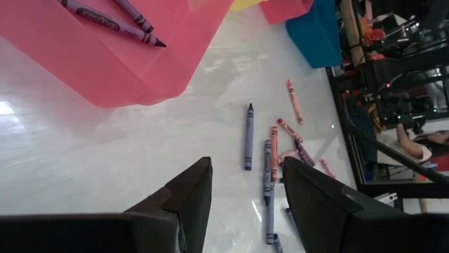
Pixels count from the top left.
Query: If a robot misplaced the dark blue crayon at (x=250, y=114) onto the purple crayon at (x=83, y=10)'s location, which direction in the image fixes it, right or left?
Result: right
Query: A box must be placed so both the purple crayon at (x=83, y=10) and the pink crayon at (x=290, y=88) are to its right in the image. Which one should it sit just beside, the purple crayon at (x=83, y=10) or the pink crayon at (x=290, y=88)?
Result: the purple crayon
